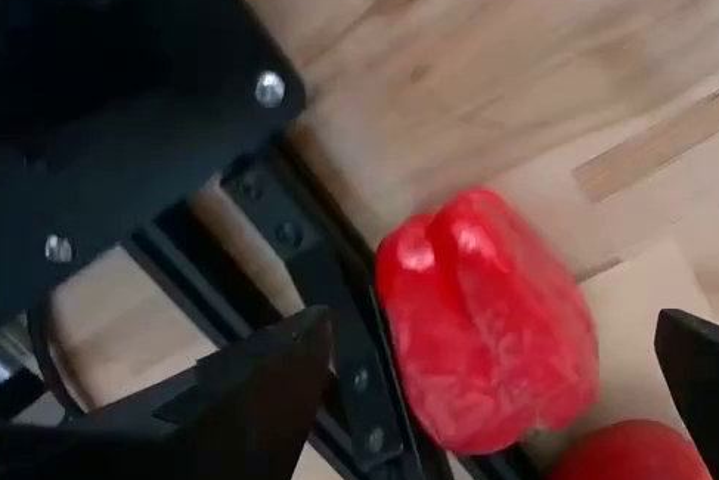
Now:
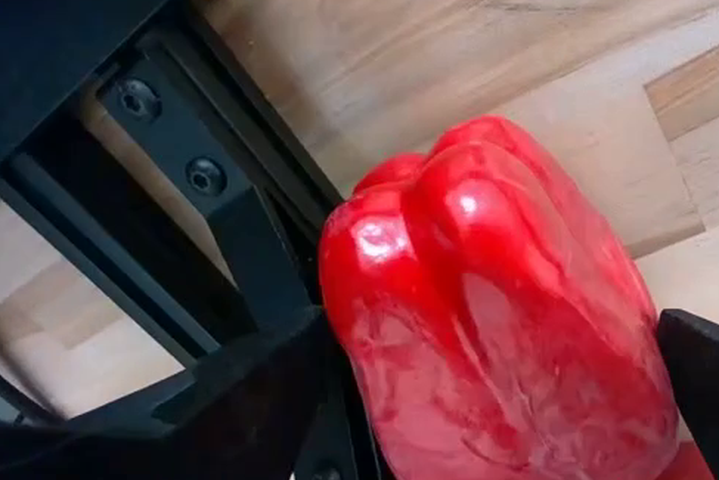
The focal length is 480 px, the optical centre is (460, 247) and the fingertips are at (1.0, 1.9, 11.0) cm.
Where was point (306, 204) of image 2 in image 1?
[351, 251]
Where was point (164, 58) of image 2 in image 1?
[267, 162]
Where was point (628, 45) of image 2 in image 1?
[559, 146]
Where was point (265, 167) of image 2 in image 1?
[326, 227]
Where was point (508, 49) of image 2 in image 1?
[485, 149]
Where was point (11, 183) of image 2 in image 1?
[138, 244]
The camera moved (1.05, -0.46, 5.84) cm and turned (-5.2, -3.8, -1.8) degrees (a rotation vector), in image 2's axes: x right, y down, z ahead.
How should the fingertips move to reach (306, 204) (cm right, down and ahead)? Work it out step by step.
Same point in image 1: (351, 251)
Lens distortion: small
Corrected for the turn = (351, 251) rotated by (5.2, 3.8, 1.8) degrees = (384, 205)
Shift in x = 384 - 306 = 78 px
Pixels from centre = 384 - 460 = -76 px
Depth = (focal length * move right - pixels from centre * move ahead) / shift = (480 * 1.05 - (-76) * 5.84) / 78 = (504 - (-443.84)) / 78 = 947.84 / 78 = 12.2 cm
Right of the camera = (x - centre x) * depth / focal length = (306 - 460) * 12.2 / 480 = -3.9 cm
Down from the camera = (y - centre y) * depth / focal length = (204 - 247) * 12.2 / 480 = -1.1 cm
Offset = (right, down, depth) - fingertips = (-3.9, -1.1, 12.2) - (1.0, 1.9, 11.0) = (-4.9, -3.0, 1.2) cm
Would closing now pinch that exact spot? no
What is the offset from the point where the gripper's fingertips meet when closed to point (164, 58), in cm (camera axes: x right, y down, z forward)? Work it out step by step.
Same point in image 1: (267, 162)
Lens distortion: small
Corrected for the turn = (267, 162) rotated by (5.2, 3.8, 1.8) degrees = (303, 113)
Shift in x = 303 - 164 = 139 px
Pixels from centre = 303 - 460 = -157 px
Depth = (focal length * move right - pixels from centre * move ahead) / shift = (480 * 1.05 - (-157) * 5.84) / 139 = (504 - (-916.88)) / 139 = 1420.88 / 139 = 10.2 cm
Right of the camera = (x - centre x) * depth / focal length = (164 - 460) * 10.2 / 480 = -6.3 cm
Down from the camera = (y - centre y) * depth / focal length = (58 - 247) * 10.2 / 480 = -4.0 cm
Offset = (right, down, depth) - fingertips = (-6.3, -4.0, 10.2) - (1.0, 1.9, 11.0) = (-7.3, -5.9, -0.8) cm
Would closing now pinch that exact spot? no
